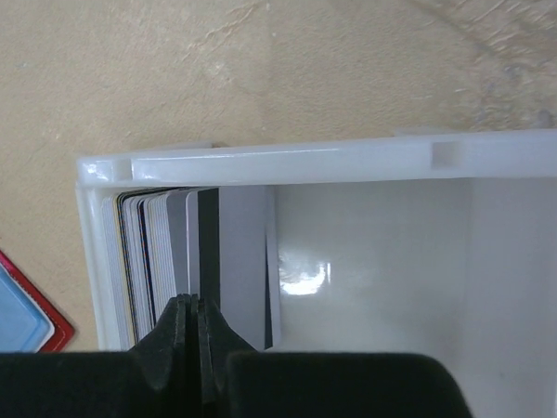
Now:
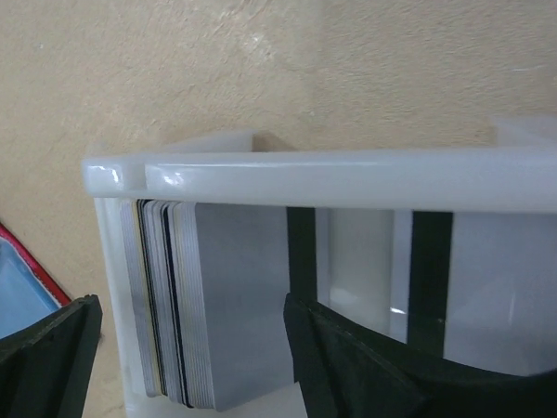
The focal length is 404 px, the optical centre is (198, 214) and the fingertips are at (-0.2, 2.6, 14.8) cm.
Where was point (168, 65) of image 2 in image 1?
[142, 85]
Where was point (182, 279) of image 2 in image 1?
[156, 264]
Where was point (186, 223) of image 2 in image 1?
[158, 215]
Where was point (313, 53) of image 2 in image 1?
[264, 80]
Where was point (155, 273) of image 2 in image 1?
[132, 259]
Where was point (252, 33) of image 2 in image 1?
[215, 62]
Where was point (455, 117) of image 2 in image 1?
[372, 133]
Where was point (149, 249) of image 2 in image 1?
[127, 239]
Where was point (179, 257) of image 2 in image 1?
[153, 245]
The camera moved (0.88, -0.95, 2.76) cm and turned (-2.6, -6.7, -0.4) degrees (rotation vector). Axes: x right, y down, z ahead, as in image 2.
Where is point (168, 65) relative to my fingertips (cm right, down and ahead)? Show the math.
Same point in image 1: (142, 85)
Lens distortion: small
Without the rotation = (142, 85) rotated by (2.6, 6.7, 0.4) degrees = (190, 66)
Disparity in x = 190 - 168 = 22 px
Pixels from centre = 190 - 198 = -8 px
Depth = (focal length * move right - pixels from centre * move ahead) / disparity = (404 * 0.88 - (-8) * 2.76) / 22 = (355.52 - (-22.08)) / 22 = 377.6 / 22 = 17.2 cm
Right of the camera = (x - centre x) * depth / focal length = (168 - 198) * 17.2 / 404 = -1.3 cm
Down from the camera = (y - centre y) * depth / focal length = (65 - 214) * 17.2 / 404 = -6.3 cm
Offset = (right, down, depth) - fingertips = (-1.3, -6.3, 17.2) - (-0.2, 2.6, 14.8) = (-1.1, -8.9, 2.4) cm
Between the fingers? no
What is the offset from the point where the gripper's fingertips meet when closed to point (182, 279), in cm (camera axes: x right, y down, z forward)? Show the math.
Same point in image 1: (156, 264)
Lens distortion: small
Without the rotation = (156, 264) rotated by (2.6, 6.7, 0.4) degrees = (203, 245)
Disparity in y = 245 - 279 = -34 px
Pixels from centre = 245 - 214 = 31 px
Depth = (focal length * move down - pixels from centre * move ahead) / disparity = (404 * (-0.95) - 31 * 2.76) / (-34) = (-383.8 - 85.56) / (-34) = -469.36 / (-34) = 13.8 cm
Right of the camera = (x - centre x) * depth / focal length = (182 - 198) * 13.8 / 404 = -0.5 cm
Down from the camera = (y - centre y) * depth / focal length = (279 - 214) * 13.8 / 404 = 2.2 cm
Offset = (right, down, depth) - fingertips = (-0.5, 2.2, 13.8) - (-0.2, 2.6, 14.8) = (-0.3, -0.4, -1.0) cm
Between the fingers? maybe
